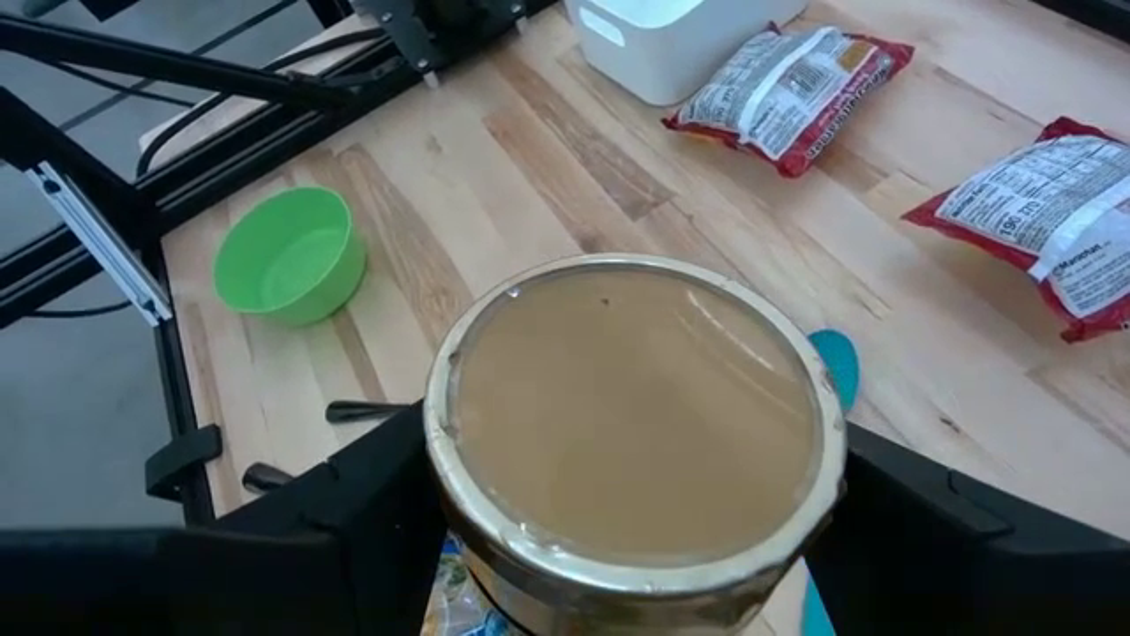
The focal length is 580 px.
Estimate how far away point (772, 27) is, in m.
0.48
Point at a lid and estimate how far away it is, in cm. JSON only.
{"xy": [632, 417], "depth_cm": 8.1}
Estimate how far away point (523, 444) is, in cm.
7.8
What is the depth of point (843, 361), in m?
0.33
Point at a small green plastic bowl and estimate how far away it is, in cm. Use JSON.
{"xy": [288, 272], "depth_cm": 48.6}
